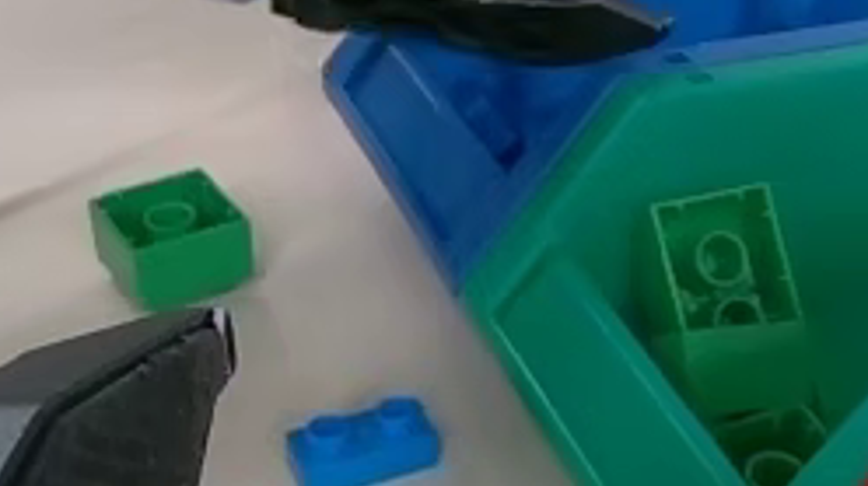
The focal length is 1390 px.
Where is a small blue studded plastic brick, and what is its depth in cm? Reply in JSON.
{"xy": [337, 452], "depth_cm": 30.0}
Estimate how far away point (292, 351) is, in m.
0.35
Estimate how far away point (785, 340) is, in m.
0.30
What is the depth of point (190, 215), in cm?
35.9
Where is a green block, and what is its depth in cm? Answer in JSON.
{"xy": [176, 243], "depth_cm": 34.8}
